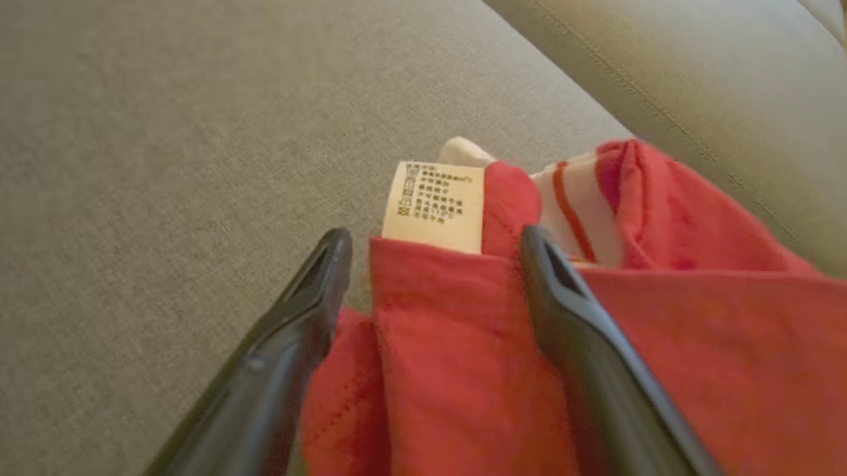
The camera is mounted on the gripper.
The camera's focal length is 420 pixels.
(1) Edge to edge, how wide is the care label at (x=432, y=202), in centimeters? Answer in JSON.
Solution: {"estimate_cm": 2.6}
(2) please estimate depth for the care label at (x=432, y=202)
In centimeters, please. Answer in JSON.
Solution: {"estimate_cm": 11.3}
